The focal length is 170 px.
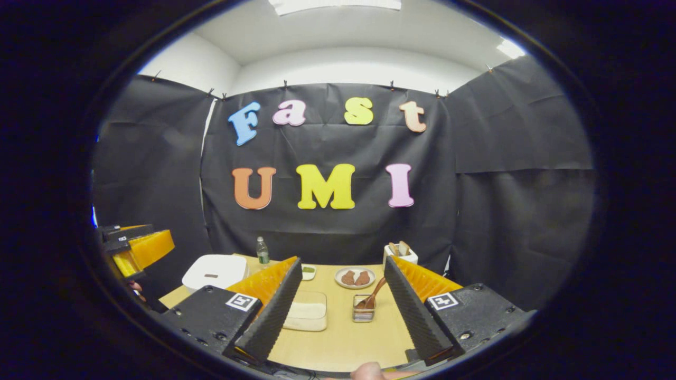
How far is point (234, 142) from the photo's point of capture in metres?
1.01

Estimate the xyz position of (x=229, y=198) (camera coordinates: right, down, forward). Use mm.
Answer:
(-756, 41, 1006)

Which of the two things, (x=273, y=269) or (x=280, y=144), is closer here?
(x=273, y=269)

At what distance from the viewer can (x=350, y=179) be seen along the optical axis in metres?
1.06

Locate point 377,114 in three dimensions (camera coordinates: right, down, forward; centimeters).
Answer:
(28.5, -64.7, 109.2)

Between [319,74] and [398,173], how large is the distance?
1.19 meters

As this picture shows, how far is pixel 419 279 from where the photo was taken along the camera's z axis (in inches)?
3.77

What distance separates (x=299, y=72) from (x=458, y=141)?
1446 millimetres

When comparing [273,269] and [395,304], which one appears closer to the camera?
[273,269]

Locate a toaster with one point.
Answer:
[400,254]

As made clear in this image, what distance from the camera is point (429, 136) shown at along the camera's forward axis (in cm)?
104.8

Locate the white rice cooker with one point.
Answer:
[214,272]

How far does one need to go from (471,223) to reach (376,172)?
733 mm

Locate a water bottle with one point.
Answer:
(262, 250)

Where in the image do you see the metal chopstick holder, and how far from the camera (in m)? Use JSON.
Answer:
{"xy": [363, 312], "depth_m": 0.409}

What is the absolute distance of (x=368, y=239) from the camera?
103.4 centimetres

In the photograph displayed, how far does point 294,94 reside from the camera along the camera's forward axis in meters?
1.08

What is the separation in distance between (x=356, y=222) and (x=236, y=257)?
2.367 ft

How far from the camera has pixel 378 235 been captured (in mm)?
1034

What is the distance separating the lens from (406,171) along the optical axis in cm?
105.0
